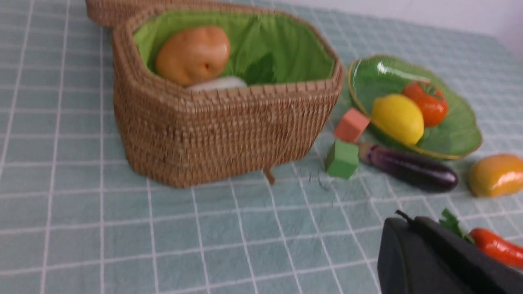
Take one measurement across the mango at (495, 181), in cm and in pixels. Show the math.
True size ≈ 6.8 cm
Edge pixels: (495, 154), (495, 197)
Apparent size = 197 - 154 = 43 px
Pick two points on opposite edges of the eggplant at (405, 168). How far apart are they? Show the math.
True size ≈ 4.3 cm
Edge pixels: (401, 180), (412, 153)
Apparent size = √((412 - 401)² + (180 - 153)²) = 29 px
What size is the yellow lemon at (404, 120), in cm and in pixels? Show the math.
True size ≈ 8.9 cm
Edge pixels: (376, 99), (422, 135)
Apparent size = √((422 - 376)² + (135 - 99)²) = 58 px
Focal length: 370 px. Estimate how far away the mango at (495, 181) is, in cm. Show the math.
Depth = focal length · true size / apparent size = 370 · 6.8 / 43 = 58.5 cm
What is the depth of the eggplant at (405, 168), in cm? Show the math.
Depth = focal length · true size / apparent size = 370 · 4.3 / 29 = 54.9 cm
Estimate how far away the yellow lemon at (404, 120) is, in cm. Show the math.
Depth = focal length · true size / apparent size = 370 · 8.9 / 58 = 56.8 cm
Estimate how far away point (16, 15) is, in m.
0.557
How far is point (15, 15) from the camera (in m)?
0.557
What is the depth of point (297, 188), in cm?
48.6
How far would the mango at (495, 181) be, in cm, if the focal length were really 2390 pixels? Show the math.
Depth = focal length · true size / apparent size = 2390 · 6.8 / 43 = 378.0 cm
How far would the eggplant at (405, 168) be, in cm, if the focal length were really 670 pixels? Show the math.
Depth = focal length · true size / apparent size = 670 · 4.3 / 29 = 99.3 cm
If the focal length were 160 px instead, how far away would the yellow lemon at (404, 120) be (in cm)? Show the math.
Depth = focal length · true size / apparent size = 160 · 8.9 / 58 = 24.6 cm
